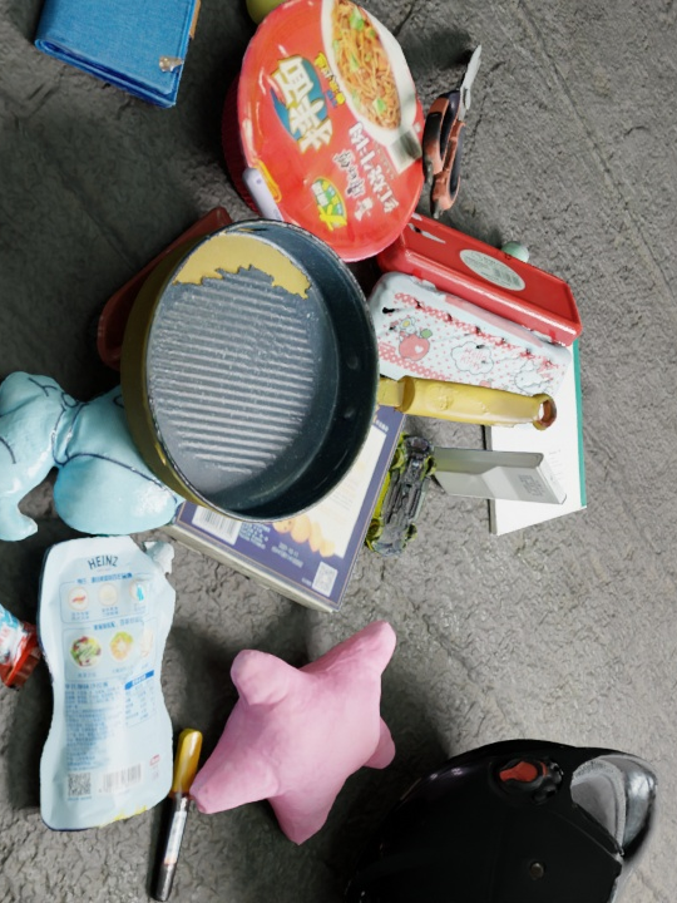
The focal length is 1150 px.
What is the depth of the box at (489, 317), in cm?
96.0
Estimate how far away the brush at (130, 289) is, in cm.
78.5
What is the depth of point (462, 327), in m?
0.997
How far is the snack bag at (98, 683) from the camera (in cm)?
76.8
